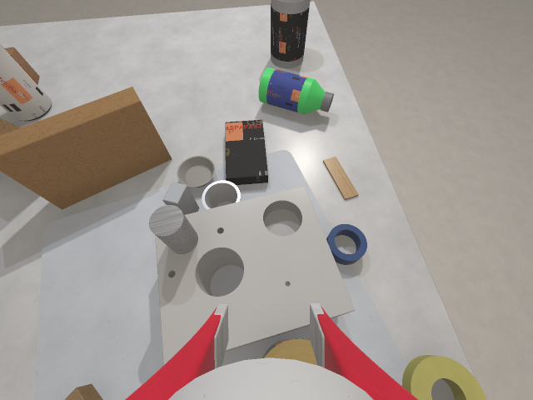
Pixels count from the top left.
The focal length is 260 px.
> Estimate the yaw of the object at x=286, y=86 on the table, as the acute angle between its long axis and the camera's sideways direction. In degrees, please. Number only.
23
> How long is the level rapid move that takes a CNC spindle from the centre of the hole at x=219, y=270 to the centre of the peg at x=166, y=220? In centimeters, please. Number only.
5
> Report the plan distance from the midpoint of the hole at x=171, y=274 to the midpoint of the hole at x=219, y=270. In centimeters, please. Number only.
5
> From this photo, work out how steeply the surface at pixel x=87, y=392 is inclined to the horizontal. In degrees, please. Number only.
90
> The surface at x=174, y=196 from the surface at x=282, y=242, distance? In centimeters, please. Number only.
14
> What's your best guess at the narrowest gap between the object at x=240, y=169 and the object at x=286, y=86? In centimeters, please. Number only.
4
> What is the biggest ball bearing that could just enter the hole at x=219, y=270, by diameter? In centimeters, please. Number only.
5
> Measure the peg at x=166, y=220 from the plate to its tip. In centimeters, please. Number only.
5
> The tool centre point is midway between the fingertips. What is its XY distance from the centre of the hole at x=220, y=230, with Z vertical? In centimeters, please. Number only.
11
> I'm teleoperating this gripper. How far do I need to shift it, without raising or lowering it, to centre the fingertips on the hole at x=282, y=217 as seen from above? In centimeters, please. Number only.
11
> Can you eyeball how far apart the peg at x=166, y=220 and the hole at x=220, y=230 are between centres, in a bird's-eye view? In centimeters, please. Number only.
4
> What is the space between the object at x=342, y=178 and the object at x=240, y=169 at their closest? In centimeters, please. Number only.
9
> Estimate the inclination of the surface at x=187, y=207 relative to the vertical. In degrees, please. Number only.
0
